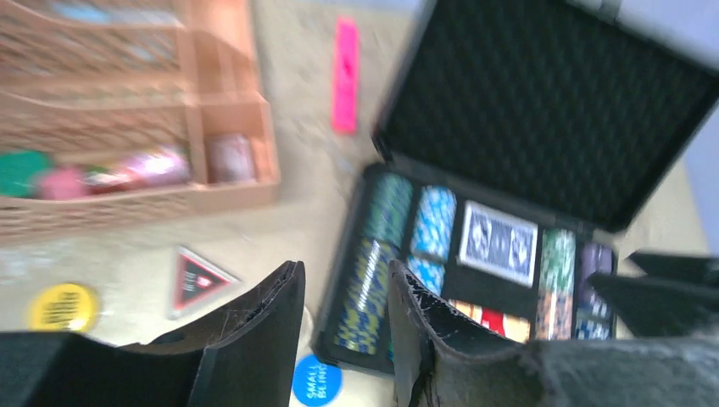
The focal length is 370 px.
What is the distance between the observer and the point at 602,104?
39.2cm

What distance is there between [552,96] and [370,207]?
0.755 ft

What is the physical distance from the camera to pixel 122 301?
33.9 centimetres

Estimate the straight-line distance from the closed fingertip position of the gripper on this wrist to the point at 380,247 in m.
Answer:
0.200

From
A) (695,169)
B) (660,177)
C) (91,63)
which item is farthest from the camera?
(695,169)

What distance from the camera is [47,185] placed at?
0.309m

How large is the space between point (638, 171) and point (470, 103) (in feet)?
0.732

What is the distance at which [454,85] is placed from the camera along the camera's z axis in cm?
38.0

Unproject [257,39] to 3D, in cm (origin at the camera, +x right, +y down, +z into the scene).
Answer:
(-13.2, -20.6, 44.5)

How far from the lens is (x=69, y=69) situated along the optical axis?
0.352 m

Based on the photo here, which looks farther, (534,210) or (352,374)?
(534,210)

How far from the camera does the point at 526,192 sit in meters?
0.426

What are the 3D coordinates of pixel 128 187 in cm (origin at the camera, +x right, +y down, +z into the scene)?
(-21.2, -1.7, 32.4)

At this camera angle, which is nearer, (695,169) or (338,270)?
(338,270)

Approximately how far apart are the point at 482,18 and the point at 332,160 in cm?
21.5

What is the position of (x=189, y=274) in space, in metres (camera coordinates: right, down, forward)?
(-0.173, 0.066, 0.358)

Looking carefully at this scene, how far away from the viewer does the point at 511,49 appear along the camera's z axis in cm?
36.7

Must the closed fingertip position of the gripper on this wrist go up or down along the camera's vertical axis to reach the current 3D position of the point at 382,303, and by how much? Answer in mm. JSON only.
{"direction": "down", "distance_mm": 64}

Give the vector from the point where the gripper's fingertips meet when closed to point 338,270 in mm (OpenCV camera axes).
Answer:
(-17, 36, 200)

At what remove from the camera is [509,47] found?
367 millimetres

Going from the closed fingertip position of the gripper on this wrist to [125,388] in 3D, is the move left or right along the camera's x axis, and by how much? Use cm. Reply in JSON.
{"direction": "left", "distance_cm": 1.9}

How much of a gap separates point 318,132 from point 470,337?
1.268 feet

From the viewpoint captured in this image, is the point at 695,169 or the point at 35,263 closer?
the point at 35,263

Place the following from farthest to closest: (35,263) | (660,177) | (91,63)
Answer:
(660,177) > (91,63) > (35,263)

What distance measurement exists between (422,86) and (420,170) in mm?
87

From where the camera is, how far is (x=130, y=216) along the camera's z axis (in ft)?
1.092

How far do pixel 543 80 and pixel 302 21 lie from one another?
0.302m
